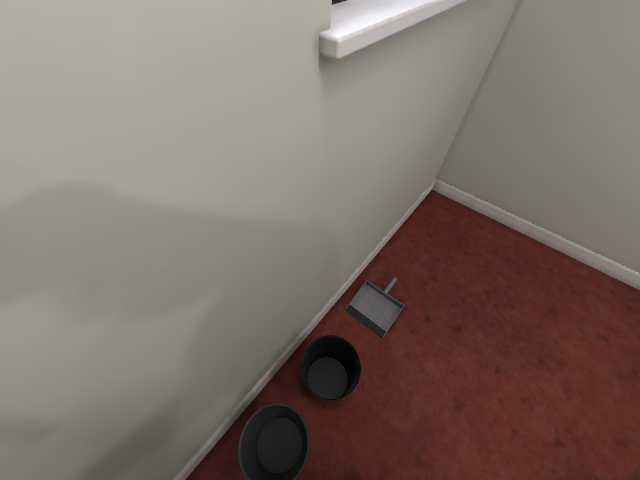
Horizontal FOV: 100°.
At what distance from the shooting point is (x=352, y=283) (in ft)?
5.221

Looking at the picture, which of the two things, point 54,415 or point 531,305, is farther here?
point 531,305

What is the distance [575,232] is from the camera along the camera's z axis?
1666mm

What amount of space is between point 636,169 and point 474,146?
0.744 m

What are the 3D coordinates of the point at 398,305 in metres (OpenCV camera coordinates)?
(0.439, 0.366, 1.500)

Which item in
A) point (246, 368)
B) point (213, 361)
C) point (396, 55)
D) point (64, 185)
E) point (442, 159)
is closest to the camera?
point (64, 185)

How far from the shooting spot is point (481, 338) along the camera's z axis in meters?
1.415

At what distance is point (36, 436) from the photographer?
398mm

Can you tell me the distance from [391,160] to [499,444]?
1278 mm

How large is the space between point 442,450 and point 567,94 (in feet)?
5.765

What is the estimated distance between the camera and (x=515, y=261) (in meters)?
1.722

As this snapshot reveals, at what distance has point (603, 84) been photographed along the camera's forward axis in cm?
122.5

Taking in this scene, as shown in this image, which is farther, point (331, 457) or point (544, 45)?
point (544, 45)

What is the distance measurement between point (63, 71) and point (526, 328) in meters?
1.919

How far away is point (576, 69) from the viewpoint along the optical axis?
4.100ft

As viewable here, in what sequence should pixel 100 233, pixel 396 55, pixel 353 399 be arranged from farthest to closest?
pixel 353 399 → pixel 396 55 → pixel 100 233

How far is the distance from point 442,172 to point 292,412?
5.963 ft

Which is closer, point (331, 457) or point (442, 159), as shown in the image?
point (331, 457)

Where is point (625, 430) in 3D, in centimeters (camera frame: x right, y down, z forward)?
(135.1, 84.2, 118.6)

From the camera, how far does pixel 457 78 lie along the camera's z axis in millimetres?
1124

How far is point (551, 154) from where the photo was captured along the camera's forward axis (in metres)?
1.505

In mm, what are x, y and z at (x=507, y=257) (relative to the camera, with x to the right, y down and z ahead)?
(1216, 114, 1740)

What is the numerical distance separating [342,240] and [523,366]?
115.3cm
